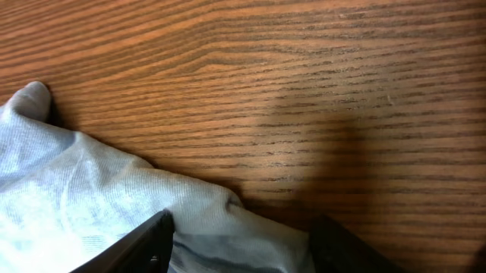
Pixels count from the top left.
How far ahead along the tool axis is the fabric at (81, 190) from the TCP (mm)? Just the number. 17
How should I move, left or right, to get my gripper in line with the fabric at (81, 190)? left
